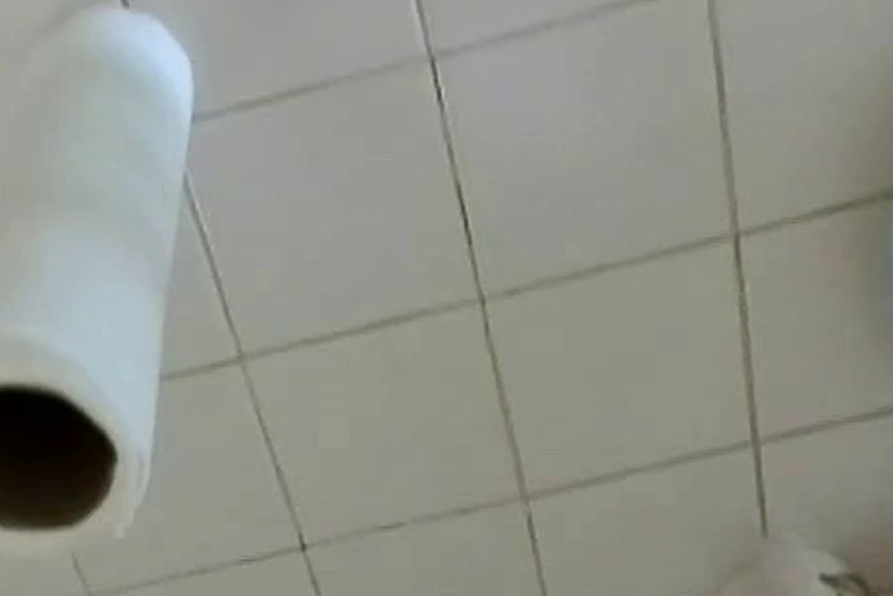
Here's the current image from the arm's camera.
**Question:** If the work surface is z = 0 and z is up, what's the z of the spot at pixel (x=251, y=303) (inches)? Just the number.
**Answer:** 0.0

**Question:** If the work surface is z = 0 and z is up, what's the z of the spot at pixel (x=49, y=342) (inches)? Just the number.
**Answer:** 10.3

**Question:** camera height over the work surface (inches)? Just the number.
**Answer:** 22.4

